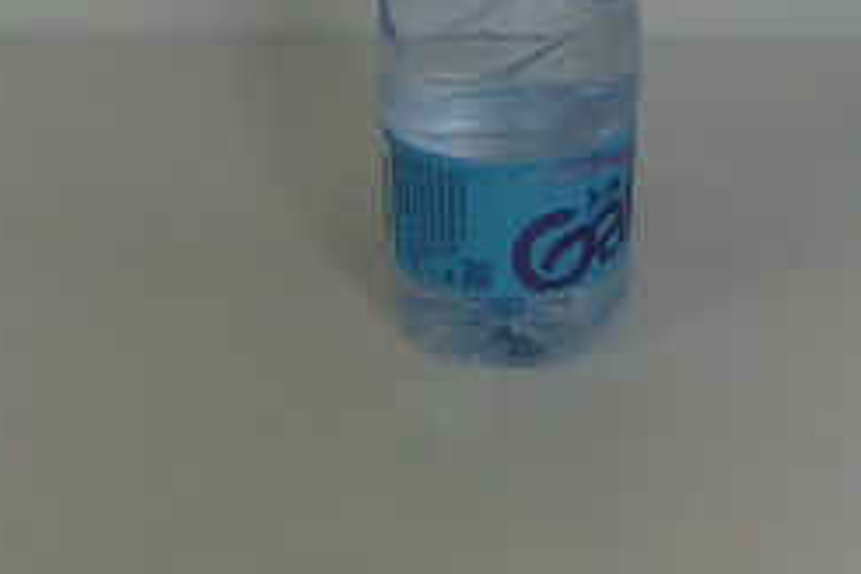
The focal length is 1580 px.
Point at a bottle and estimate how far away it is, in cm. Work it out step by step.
Location: (512, 12)
Opposite edges: (383, 106), (635, 106)
Size in the image = 635 − 383 = 252 px
Real size ≈ 6.4 cm
Depth = focal length × real size / size in the image = 1580 × 6.4 / 252 = 40.1 cm
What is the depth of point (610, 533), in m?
0.37
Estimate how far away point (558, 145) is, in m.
0.40
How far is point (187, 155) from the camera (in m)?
0.54
